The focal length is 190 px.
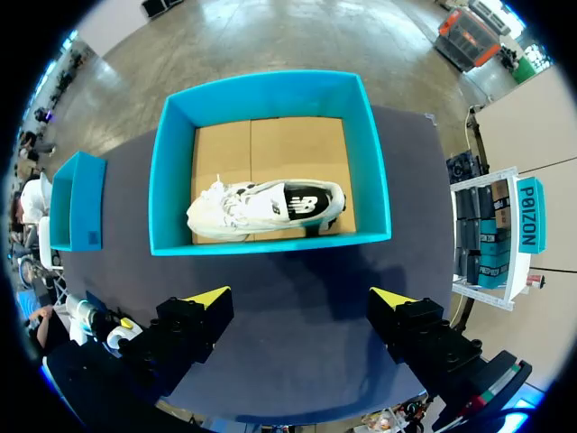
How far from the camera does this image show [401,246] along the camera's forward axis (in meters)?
0.397

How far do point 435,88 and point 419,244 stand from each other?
219.5 cm

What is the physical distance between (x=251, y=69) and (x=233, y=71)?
0.524ft

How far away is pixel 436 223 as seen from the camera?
406 millimetres

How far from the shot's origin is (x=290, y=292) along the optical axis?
0.379 metres

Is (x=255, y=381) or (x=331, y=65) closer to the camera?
(x=255, y=381)

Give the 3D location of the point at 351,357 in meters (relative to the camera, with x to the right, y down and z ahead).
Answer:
(0.126, 0.343, 0.379)

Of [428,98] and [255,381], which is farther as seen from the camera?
[428,98]

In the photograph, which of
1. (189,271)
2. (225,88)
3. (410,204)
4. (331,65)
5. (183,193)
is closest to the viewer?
(225,88)

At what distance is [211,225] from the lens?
301mm

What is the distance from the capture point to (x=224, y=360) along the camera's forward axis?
1.187ft

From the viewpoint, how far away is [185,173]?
1.133 ft

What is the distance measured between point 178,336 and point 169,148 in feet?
1.163

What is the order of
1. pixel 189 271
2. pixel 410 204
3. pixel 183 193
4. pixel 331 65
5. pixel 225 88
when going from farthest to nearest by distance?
pixel 331 65
pixel 410 204
pixel 189 271
pixel 183 193
pixel 225 88

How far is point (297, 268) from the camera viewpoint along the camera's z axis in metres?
0.382

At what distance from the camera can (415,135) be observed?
413 millimetres

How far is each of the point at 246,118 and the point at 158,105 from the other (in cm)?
171.7

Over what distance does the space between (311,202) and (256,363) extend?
407 millimetres

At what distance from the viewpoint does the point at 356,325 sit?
38.4 cm

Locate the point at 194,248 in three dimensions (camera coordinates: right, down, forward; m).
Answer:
(-0.159, 0.040, 0.249)

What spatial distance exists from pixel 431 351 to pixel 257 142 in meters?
0.430

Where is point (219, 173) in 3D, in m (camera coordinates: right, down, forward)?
(-0.178, -0.105, 0.377)

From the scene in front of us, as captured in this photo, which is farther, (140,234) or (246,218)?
(140,234)
